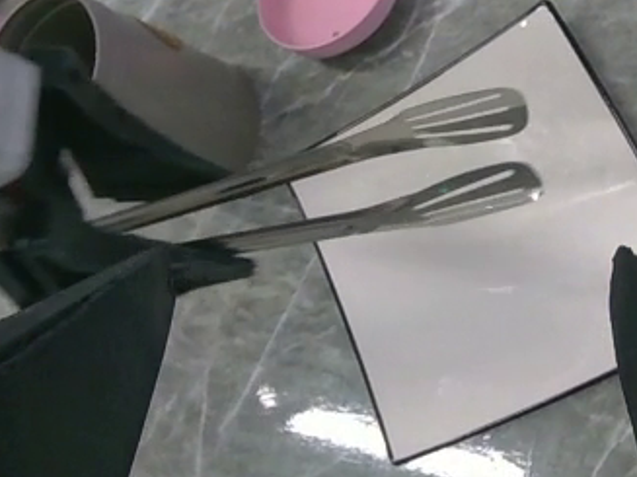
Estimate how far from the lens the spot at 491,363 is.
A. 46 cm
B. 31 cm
A
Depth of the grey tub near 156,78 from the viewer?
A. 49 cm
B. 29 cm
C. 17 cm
A
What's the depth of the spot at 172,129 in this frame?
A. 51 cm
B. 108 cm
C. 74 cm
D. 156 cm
A
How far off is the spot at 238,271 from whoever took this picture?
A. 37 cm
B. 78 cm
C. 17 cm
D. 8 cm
A
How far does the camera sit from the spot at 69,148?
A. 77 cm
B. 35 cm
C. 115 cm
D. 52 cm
B
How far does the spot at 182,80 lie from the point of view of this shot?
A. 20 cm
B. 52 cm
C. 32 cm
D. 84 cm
B
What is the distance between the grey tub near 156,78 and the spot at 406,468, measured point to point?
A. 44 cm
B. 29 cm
B
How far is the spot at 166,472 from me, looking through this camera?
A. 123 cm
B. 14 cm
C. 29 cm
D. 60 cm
D
